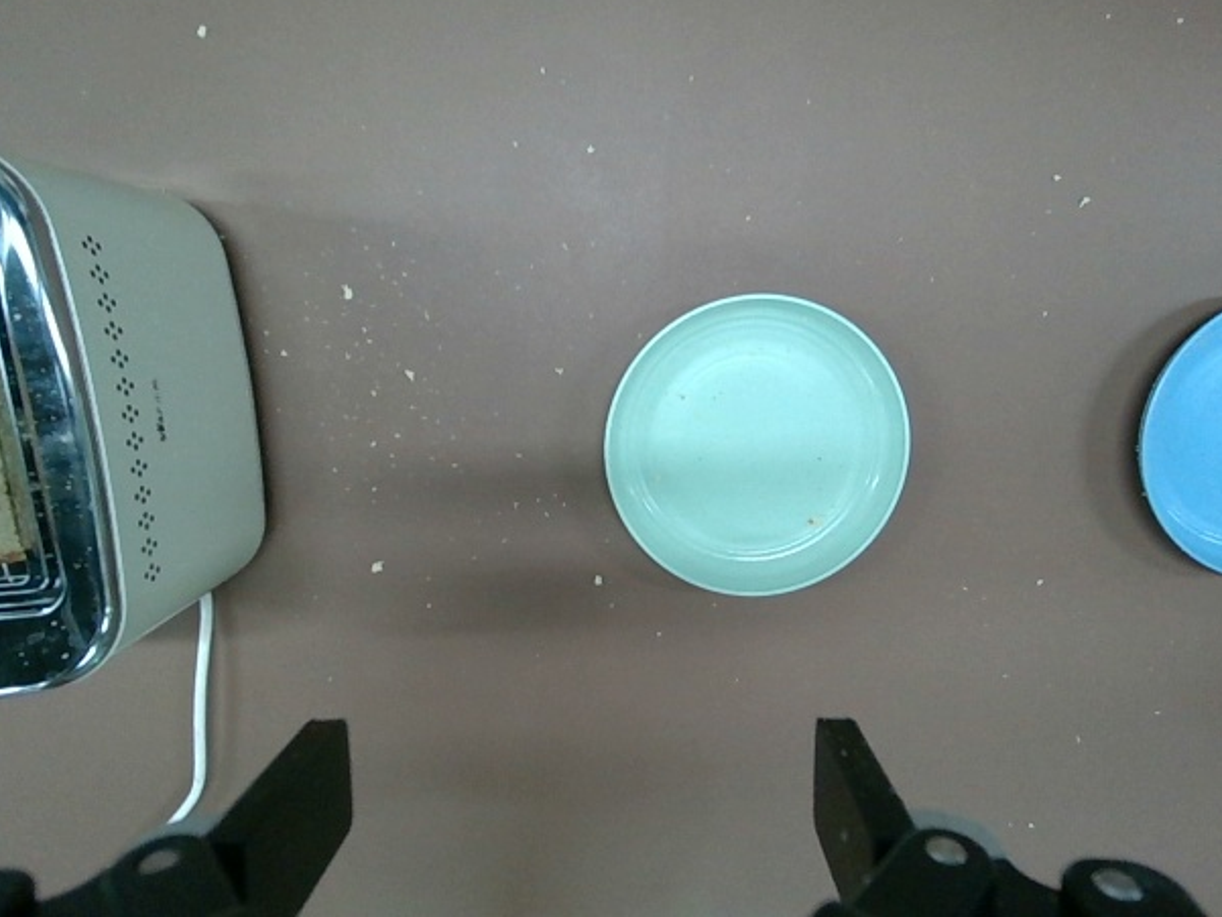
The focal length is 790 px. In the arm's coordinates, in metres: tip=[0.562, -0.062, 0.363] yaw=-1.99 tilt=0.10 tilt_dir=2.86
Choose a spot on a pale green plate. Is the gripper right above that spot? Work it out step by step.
Pale green plate: pixel (755, 444)
Spot straight below the gripper: (611, 434)
Offset right in the picture ≈ 0.095 m
Offset up in the picture ≈ -0.012 m
Picture right, in the arm's axes = (cos(yaw), sin(yaw)) = (cos(-1.99), sin(-1.99)) = (-0.407, -0.913)
Picture up, in the arm's axes = (-sin(yaw), cos(yaw)) = (0.913, -0.407)
Move = offset right × picture right + offset up × picture up = 0.095 × (-0.407, -0.913) + (-0.012) × (0.913, -0.407) = (-0.050, -0.082) m
Goal = tip + move = (0.562, -0.062) + (-0.050, -0.082) = (0.512, -0.144) m
Distance to move = √((-0.050)² + (-0.082)²) = 0.096 m
Lined up (within 0.02 m)? 0.096 ≥ 0.02, so no
